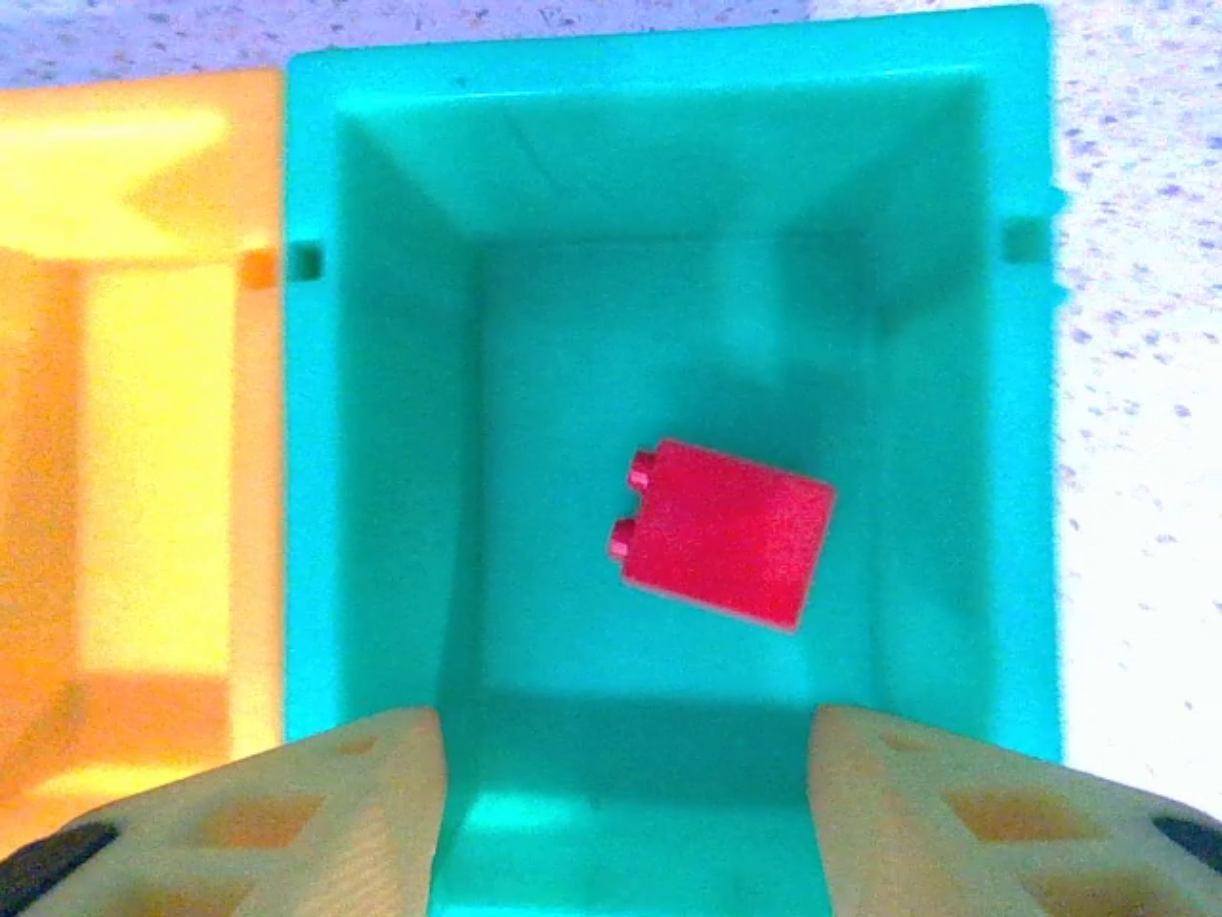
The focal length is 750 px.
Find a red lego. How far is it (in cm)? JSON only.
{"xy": [728, 533], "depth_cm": 15.6}
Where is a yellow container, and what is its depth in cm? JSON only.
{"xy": [142, 438], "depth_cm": 20.9}
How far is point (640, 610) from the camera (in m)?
0.191
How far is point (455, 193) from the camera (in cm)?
16.2
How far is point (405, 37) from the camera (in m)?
0.205
